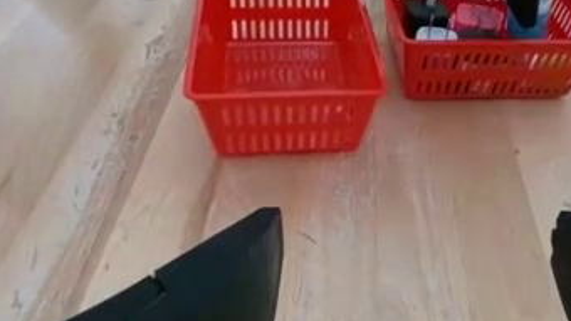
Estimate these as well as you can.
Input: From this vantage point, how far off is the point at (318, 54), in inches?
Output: 17 inches.
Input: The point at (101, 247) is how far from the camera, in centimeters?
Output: 30 centimeters.
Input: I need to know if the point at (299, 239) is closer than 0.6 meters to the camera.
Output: Yes.
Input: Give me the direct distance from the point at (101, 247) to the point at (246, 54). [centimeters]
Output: 19 centimeters.
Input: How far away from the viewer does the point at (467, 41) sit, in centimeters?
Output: 34 centimeters.
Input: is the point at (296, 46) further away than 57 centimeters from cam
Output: No.
